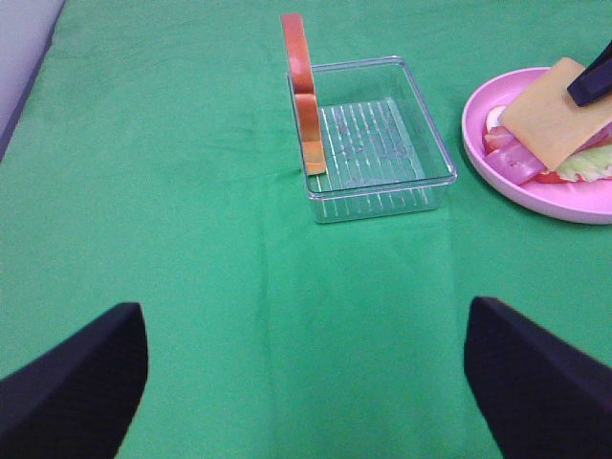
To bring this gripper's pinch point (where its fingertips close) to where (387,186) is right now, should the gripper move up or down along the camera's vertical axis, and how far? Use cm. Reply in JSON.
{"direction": "up", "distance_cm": 5.1}

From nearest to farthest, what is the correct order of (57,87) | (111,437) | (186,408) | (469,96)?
(111,437), (186,408), (469,96), (57,87)

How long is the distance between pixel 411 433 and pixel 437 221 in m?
0.190

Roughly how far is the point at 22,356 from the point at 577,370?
41.1cm

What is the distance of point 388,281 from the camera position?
40.4 cm

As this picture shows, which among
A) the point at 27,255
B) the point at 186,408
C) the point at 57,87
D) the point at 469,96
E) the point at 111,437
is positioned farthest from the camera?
the point at 57,87

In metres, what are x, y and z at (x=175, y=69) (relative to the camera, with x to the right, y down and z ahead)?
(-0.167, -0.181, 0.617)

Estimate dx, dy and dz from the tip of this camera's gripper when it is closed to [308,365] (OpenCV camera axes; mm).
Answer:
(3, 88, 241)

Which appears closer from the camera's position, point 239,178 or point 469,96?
point 239,178

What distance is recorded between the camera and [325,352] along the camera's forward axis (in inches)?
14.47

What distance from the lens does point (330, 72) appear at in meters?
0.532

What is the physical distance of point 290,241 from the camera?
436 mm

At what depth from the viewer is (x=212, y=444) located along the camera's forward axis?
0.331 metres

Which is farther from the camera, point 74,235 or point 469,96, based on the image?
point 469,96

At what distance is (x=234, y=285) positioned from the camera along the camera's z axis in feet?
1.343

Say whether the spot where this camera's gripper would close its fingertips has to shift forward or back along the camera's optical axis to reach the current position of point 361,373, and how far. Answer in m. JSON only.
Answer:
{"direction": "forward", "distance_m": 0.235}

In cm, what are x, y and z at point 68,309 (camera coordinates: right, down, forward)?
(-20.0, 8.5, 40.3)

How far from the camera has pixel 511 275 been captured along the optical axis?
40.3cm

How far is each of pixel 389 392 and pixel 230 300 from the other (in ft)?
0.481

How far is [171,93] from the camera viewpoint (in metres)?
0.585

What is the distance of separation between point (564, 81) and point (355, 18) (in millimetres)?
332

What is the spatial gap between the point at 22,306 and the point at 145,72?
33.6 cm

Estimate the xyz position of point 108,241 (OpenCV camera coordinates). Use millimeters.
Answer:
(-184, 31, 446)

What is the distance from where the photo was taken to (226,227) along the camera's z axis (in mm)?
450

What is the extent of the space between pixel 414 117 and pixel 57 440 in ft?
1.536

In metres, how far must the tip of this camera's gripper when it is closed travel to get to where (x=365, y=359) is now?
0.260

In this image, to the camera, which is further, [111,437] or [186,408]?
[186,408]
